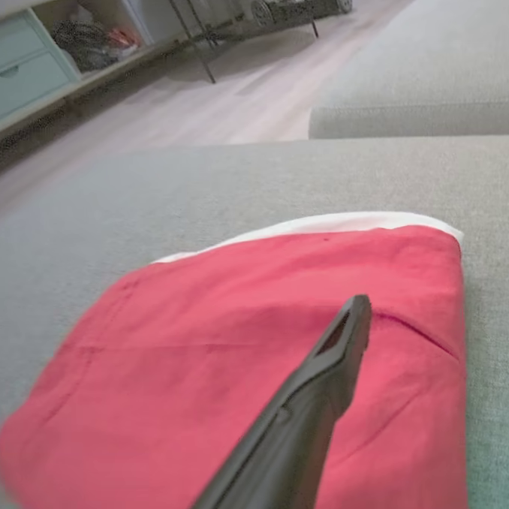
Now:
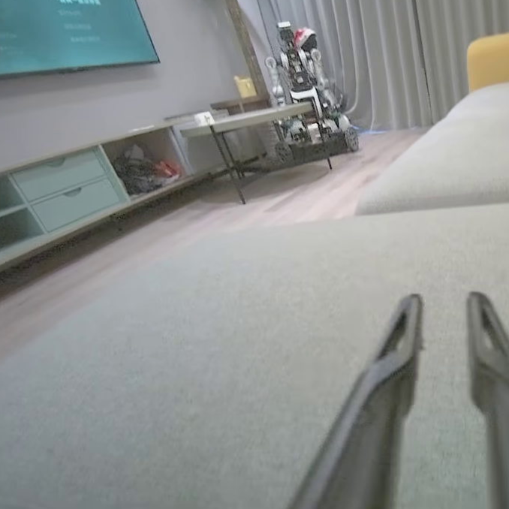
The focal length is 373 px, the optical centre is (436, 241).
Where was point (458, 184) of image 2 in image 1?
[454, 87]
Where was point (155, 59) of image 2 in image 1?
out of view
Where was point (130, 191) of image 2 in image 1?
[82, 68]
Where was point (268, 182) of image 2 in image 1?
[242, 53]
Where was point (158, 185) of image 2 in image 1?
[113, 59]
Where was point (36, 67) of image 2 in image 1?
out of view
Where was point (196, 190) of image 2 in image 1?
[165, 62]
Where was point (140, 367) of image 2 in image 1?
out of view
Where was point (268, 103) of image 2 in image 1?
out of view
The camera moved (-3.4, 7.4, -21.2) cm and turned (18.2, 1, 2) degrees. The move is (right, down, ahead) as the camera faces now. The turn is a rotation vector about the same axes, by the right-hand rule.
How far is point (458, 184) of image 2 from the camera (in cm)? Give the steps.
In image 1: (454, 87)
Lens distortion: small
Corrected for the turn = (454, 87) rotated by (-18.2, -1, -2) degrees = (443, 213)
Shift in y = 213 - 184 = 29 px
Pixels from centre = 213 - 241 = -28 px
Depth = (focal length * move down - pixels from centre * move ahead) / shift = (373 * 7.4 - (-28) * (-21.2)) / 29 = (2760.2 - 593.6) / 29 = 2166.6 / 29 = 74.7 cm
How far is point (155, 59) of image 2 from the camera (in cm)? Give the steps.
In image 1: out of view, so can't triangulate
Depth: about 249.4 cm
